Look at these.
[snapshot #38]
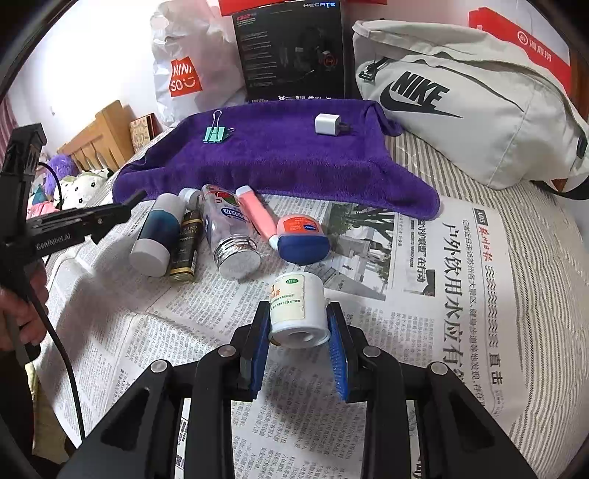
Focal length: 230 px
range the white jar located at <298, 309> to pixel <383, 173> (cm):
12.9
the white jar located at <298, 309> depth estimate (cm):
10.0
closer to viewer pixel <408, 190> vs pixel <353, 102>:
pixel <408, 190>
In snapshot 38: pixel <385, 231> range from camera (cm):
17.2
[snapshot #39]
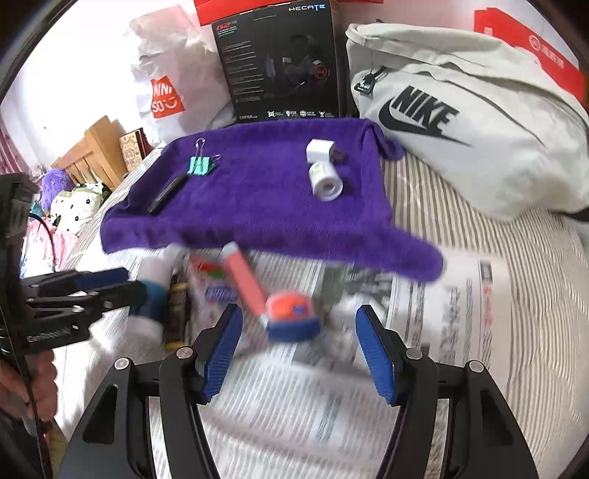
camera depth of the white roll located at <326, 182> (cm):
20.9
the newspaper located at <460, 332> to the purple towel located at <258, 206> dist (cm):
21.9
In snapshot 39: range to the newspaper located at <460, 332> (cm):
13.0
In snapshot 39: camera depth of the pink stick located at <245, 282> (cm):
17.3
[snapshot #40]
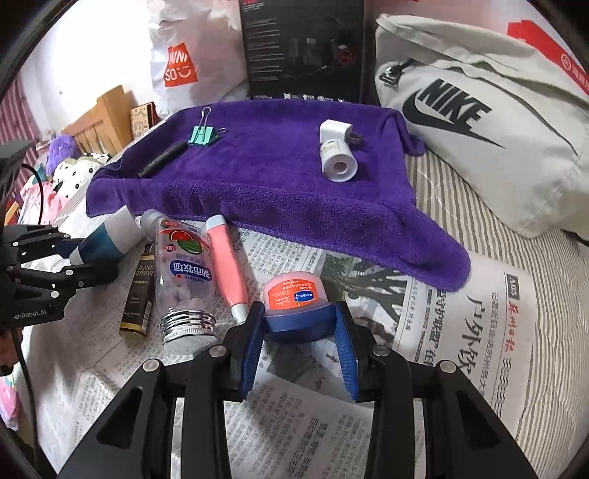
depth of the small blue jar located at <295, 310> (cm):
10.6
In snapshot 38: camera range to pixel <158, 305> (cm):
14.7
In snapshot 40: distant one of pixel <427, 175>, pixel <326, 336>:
pixel <427, 175>
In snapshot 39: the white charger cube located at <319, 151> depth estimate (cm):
24.3
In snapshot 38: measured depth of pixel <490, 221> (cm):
15.3
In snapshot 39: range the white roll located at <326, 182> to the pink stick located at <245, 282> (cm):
11.8
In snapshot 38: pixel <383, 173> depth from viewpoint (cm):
16.5
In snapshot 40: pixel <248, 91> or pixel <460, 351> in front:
pixel <460, 351>
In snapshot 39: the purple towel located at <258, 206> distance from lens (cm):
23.1
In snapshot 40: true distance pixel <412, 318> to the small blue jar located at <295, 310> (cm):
7.0
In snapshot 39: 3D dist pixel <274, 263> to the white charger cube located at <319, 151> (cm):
14.2
